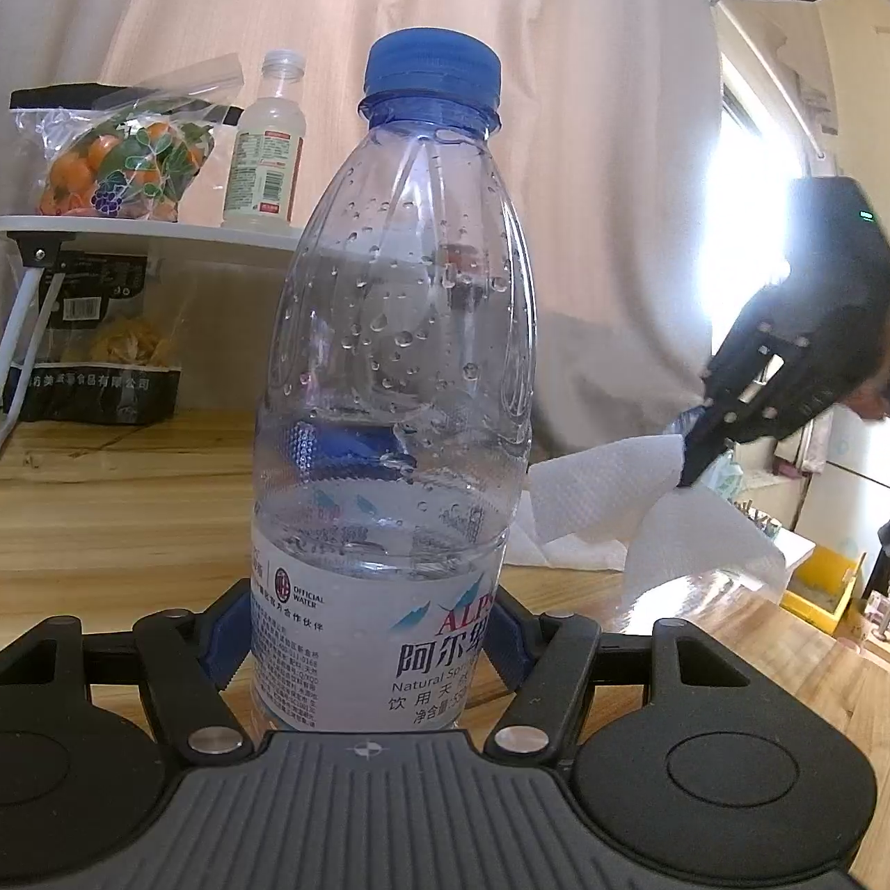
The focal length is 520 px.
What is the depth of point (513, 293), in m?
0.093
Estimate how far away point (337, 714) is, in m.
0.101
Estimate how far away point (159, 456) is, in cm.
47.2
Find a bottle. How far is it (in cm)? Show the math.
Pixel: (392, 432)
Endpoints: (268, 373), (531, 388)
Span in pixels = √((531 - 268)² + (388 - 373)²) = 263 px
Actual span ≈ 5.2 cm
Depth = focal length × actual span / span in pixels = 520 × 5.2 / 263 = 10.3 cm
